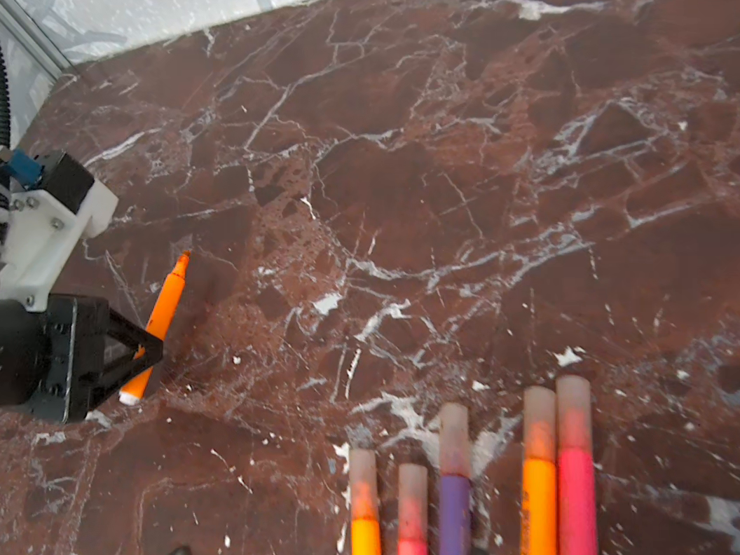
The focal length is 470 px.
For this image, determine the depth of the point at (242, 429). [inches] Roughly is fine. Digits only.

12

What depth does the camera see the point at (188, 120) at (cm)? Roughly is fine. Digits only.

52

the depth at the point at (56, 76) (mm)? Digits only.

719

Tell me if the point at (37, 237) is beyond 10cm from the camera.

yes

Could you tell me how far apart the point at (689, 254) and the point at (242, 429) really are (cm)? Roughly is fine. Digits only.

29

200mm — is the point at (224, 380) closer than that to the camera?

no

